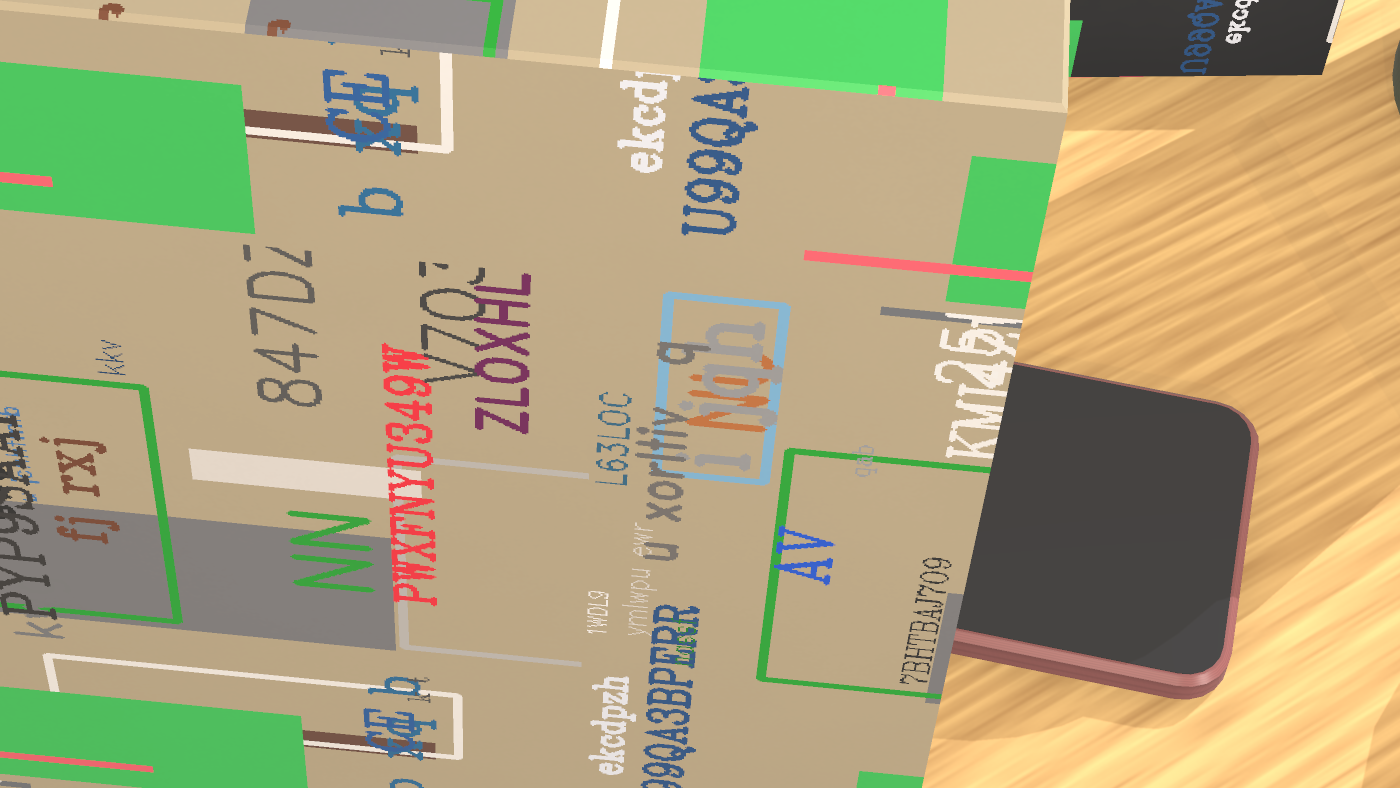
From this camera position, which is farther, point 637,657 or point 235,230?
point 637,657

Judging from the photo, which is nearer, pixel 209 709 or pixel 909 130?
pixel 909 130

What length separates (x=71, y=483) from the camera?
1.591 feet

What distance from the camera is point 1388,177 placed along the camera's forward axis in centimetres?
74.4

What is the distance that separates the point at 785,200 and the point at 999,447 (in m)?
0.27

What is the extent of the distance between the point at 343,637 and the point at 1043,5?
0.550ft

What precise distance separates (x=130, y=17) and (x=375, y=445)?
0.09 m

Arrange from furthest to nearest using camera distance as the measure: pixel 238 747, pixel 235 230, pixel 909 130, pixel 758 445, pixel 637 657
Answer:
pixel 238 747, pixel 637 657, pixel 758 445, pixel 235 230, pixel 909 130

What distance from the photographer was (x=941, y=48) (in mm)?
404

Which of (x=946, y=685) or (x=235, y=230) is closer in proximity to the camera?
(x=235, y=230)

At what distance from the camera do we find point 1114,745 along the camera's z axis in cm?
65.4

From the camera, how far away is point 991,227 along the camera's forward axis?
41.9 centimetres

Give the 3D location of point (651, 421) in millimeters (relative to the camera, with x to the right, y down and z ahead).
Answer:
(-7, 4, 460)

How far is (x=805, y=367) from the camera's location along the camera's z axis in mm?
447

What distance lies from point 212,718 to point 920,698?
0.12 meters

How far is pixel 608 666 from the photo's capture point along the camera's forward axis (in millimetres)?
514

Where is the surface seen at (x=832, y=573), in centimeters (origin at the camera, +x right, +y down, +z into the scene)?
(2.0, 2.7, 48.7)

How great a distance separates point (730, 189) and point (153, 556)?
130mm

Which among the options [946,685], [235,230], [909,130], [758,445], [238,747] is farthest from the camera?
[946,685]

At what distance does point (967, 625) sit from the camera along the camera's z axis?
0.66 m

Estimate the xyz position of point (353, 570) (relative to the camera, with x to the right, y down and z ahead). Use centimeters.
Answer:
(-5.2, 2.7, 49.8)

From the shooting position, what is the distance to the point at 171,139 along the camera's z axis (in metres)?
0.42
